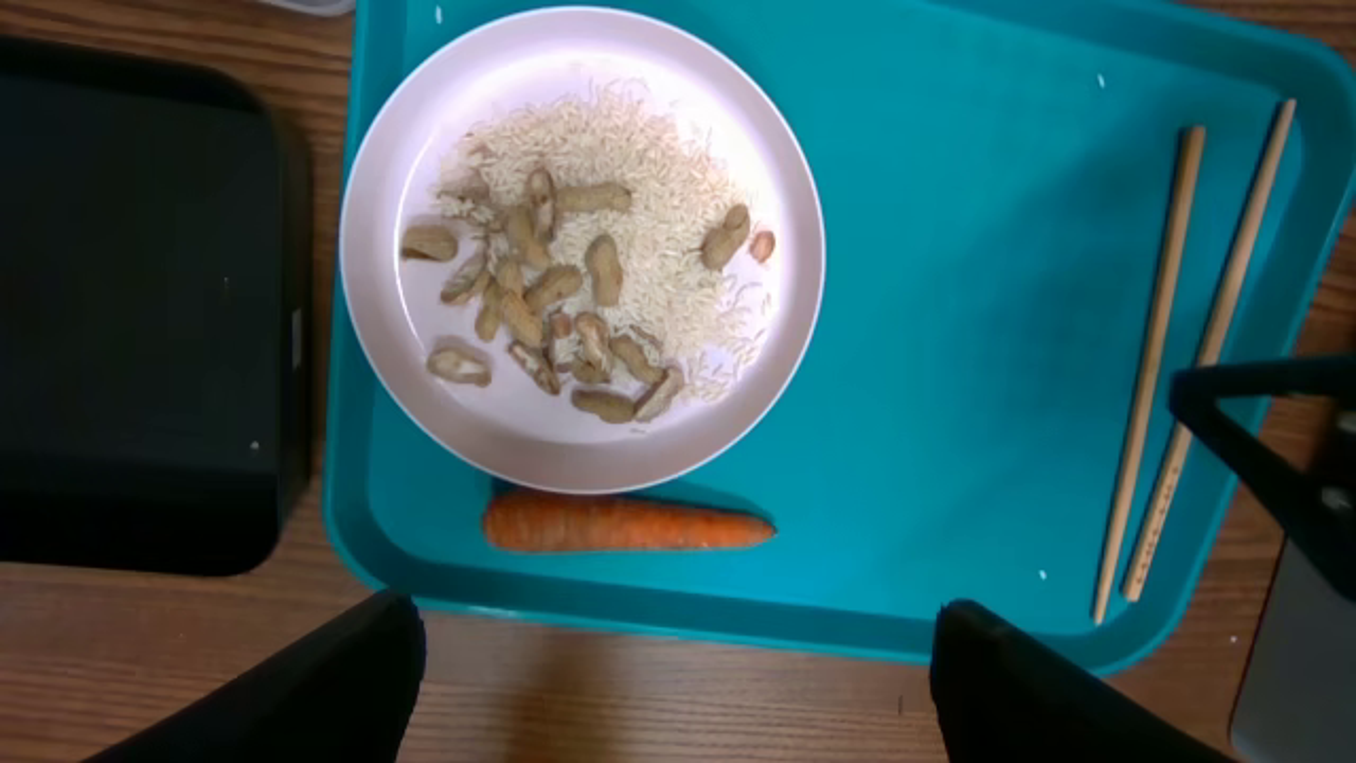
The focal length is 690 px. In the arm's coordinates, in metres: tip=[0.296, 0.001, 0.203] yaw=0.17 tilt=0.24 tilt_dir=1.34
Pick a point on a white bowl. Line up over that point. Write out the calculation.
White bowl: at (543, 54)
Where the gripper would land: (633, 353)
Offset right in the image ≈ -0.033 m
Offset up in the image ≈ 0.113 m
Image right, in the arm's axes = (cos(yaw), sin(yaw)) = (cos(0.17), sin(0.17)) = (0.986, 0.169)
Image up, in the arm's axes = (-sin(yaw), cos(yaw)) = (-0.169, 0.986)
Move = offset right × image right + offset up × image up = -0.033 × (0.986, 0.169) + 0.113 × (-0.169, 0.986) = (-0.052, 0.106) m
New position = tip + move = (0.296, 0.001) + (-0.052, 0.106) = (0.244, 0.107) m
Length of the move = √((-0.052)² + 0.106²) = 0.118 m
Already lined up (within 0.02 m)? 0.118 ≥ 0.02, so no
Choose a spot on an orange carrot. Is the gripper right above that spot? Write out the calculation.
Orange carrot: at (534, 520)
Where the gripper would land: (633, 353)
Offset right in the image ≈ -0.041 m
Offset up in the image ≈ -0.069 m
Image right, in the arm's axes = (cos(yaw), sin(yaw)) = (cos(0.17), sin(0.17)) = (0.986, 0.169)
Image up, in the arm's axes = (-sin(yaw), cos(yaw)) = (-0.169, 0.986)
Move = offset right × image right + offset up × image up = -0.041 × (0.986, 0.169) + (-0.069) × (-0.169, 0.986) = (-0.029, -0.075) m
New position = tip + move = (0.296, 0.001) + (-0.029, -0.075) = (0.267, -0.074) m
Length of the move = √((-0.029)² + (-0.075)²) = 0.080 m
Lined up (within 0.02 m)? 0.080 ≥ 0.02, so no
